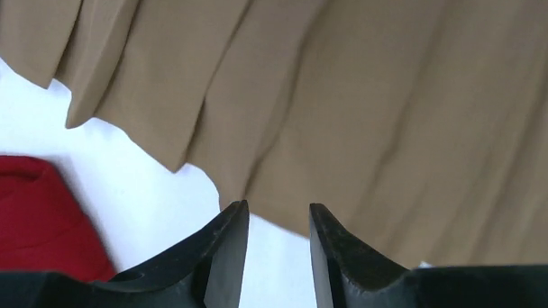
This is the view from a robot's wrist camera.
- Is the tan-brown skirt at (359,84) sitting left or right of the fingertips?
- right
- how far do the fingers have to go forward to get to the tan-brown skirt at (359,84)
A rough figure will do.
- 12 centimeters
